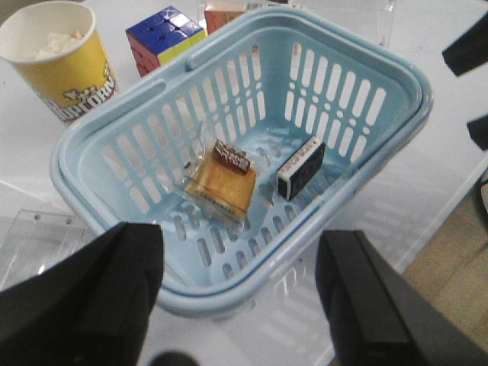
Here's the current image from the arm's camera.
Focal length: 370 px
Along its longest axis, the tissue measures 86 mm.
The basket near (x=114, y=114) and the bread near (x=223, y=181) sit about 146 mm from each other.
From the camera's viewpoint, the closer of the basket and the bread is the basket.
